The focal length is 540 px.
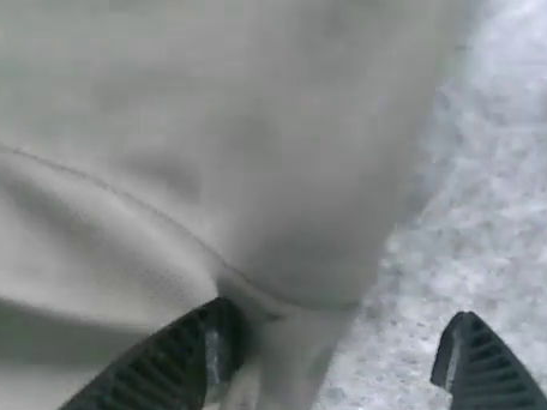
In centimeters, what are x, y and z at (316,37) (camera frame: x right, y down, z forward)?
(0.8, -3.3, 10.8)

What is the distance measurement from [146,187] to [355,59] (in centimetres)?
5.6

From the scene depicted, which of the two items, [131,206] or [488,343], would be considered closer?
[488,343]

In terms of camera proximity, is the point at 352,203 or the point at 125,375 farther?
the point at 352,203

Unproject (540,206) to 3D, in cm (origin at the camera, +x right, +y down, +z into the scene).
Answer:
(5.7, 0.0, 11.7)

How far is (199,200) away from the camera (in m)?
0.128

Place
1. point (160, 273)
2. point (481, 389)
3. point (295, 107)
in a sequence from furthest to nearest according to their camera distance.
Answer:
point (160, 273) → point (295, 107) → point (481, 389)

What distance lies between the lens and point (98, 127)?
12.3 centimetres

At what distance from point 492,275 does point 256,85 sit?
70 millimetres

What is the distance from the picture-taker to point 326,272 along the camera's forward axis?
13.4 cm

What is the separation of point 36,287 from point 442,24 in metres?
0.115

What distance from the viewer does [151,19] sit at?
0.114 metres

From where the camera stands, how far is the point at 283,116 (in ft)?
0.386

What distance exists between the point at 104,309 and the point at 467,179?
0.315 ft

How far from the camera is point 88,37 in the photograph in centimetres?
11.7

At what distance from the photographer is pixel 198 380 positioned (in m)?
0.111

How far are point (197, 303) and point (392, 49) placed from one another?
78 mm

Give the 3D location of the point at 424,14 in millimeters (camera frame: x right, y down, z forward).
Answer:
(27, -34, 99)

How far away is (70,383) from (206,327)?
0.189 feet

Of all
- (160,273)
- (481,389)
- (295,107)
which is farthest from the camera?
(160,273)

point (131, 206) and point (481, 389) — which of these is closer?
point (481, 389)

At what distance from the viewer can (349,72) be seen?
4.33 inches

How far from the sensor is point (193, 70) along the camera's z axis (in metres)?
0.116
